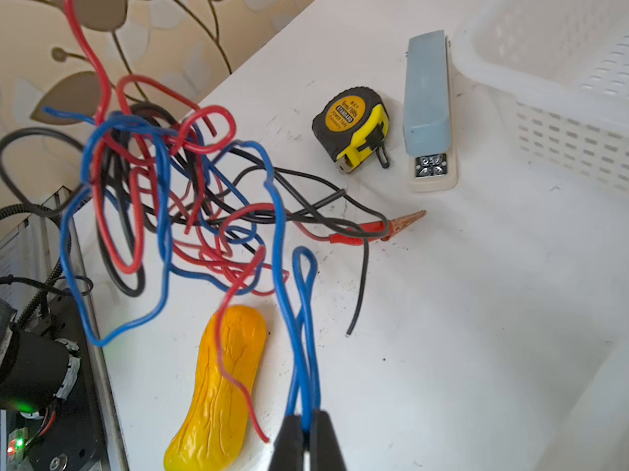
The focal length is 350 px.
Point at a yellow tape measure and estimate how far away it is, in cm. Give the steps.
Location: (353, 121)
Edges: (346, 90), (356, 167)
Size in pixels = √((356 − 346)² + (167 − 90)²) = 78 px
Actual size ≈ 7.6 cm
Depth = focal length × actual size ÷ size in pixels = 350 × 7.6 ÷ 78 = 34.1 cm
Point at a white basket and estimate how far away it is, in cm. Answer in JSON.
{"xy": [628, 40], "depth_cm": 29.3}
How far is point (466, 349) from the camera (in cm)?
23.7
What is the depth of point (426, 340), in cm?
24.9
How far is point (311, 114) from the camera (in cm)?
41.4
